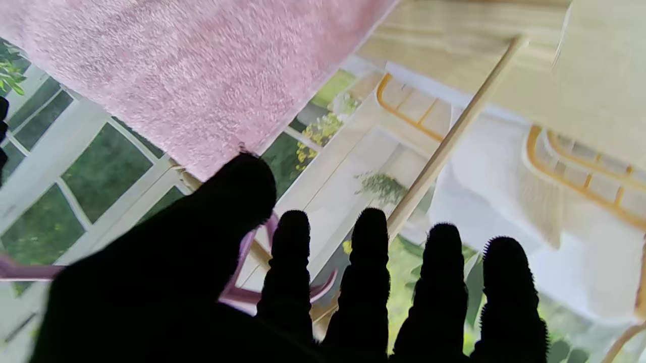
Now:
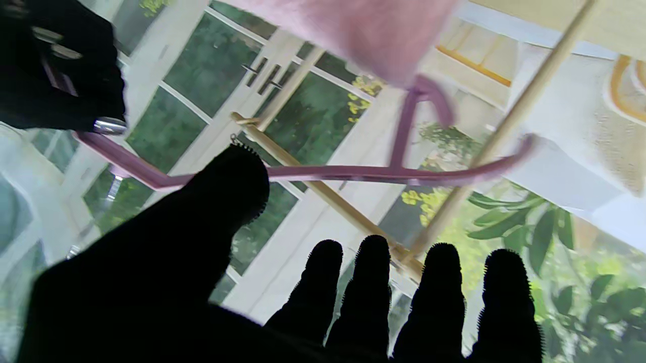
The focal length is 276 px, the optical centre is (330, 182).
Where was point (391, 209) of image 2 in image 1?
[335, 258]
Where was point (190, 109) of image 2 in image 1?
[137, 148]
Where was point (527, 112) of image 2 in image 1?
[439, 173]
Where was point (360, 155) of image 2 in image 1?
[305, 201]
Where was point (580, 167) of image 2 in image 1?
[504, 220]
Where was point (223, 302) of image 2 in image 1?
hidden
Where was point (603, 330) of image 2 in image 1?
out of view
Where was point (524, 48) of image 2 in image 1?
[454, 110]
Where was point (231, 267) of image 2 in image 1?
hidden
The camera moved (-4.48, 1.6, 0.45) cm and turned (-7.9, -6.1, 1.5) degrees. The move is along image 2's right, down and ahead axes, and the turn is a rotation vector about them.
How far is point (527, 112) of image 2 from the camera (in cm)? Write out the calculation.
Same point in image 1: (439, 173)
Lens distortion: small
With the camera's turn undone = (439, 173) rotated by (7.9, 6.1, -1.5) degrees = (476, 130)
Shift in x = 476 - 527 = -51 px
Pixels from centre = 476 - 330 = 146 px
Depth = (focal length * move right - pixels from centre * move ahead) / shift = (276 * (-4.48) - 146 * 0.45) / (-51) = (-1236.48 - 65.7) / (-51) = -1302.18 / (-51) = 25.5 cm
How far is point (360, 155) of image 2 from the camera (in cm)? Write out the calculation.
Same point in image 1: (305, 201)
Lens distortion: small
With the camera's turn undone = (305, 201) rotated by (7.9, 6.1, -1.5) degrees = (335, 163)
Shift in x = 335 - 360 = -25 px
Pixels from centre = 335 - 330 = 5 px
Depth = (focal length * move right - pixels from centre * move ahead) / shift = (276 * (-4.48) - 5 * 0.45) / (-25) = (-1236.48 - 2.25) / (-25) = -1238.73 / (-25) = 49.5 cm
